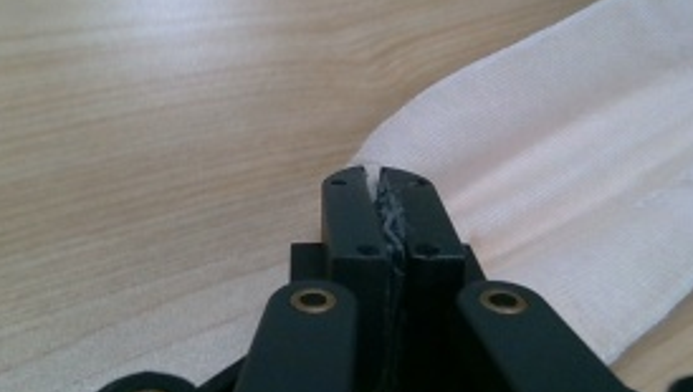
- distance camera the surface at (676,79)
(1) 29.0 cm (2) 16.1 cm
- 2
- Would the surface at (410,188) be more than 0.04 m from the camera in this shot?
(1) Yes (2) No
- 1
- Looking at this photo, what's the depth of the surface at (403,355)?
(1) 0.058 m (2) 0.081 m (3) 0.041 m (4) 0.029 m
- 2
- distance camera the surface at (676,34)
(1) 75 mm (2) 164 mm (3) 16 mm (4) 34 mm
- 2
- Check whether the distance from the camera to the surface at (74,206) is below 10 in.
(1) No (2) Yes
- 2
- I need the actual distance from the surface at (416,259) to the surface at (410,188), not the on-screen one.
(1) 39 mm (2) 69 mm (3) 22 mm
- 3
